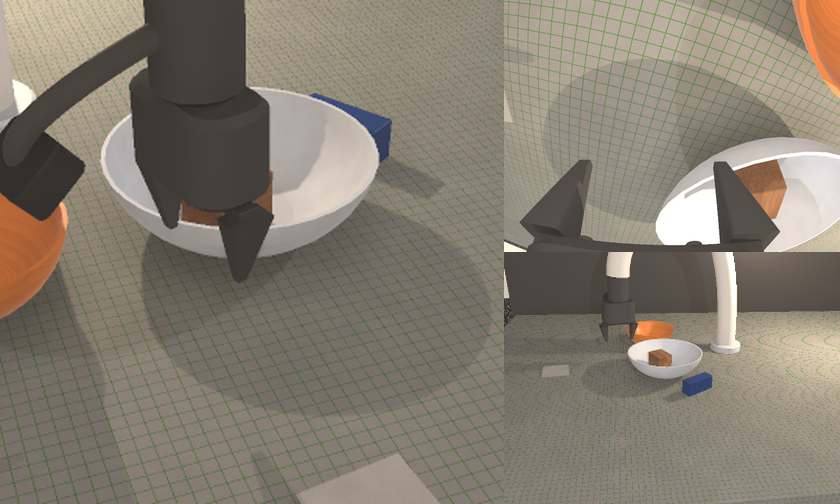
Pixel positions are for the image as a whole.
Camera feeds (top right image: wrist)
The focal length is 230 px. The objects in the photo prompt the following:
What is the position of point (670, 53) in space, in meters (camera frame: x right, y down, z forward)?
(-0.001, -0.047, 0.145)

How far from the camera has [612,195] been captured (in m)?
0.249

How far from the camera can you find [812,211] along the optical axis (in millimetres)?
215

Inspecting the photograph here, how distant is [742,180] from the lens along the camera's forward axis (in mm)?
175

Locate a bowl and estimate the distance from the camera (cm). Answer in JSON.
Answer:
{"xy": [802, 204], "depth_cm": 22.4}

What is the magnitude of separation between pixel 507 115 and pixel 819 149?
254 mm

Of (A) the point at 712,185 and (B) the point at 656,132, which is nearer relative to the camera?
(B) the point at 656,132

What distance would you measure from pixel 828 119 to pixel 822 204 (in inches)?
3.91

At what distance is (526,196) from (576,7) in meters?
0.273

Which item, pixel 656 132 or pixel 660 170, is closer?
pixel 656 132

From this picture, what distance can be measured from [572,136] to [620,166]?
54mm

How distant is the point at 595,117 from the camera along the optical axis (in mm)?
179

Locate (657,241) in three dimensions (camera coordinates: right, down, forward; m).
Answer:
(-0.023, 0.183, 0.331)

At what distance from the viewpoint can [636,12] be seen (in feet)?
0.419

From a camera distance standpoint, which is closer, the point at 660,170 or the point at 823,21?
the point at 823,21

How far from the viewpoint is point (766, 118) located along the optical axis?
0.175 meters

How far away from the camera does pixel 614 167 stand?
21.8cm

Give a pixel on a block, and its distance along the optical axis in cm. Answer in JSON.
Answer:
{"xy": [765, 185], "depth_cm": 16.7}

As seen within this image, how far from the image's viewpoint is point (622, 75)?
155 millimetres
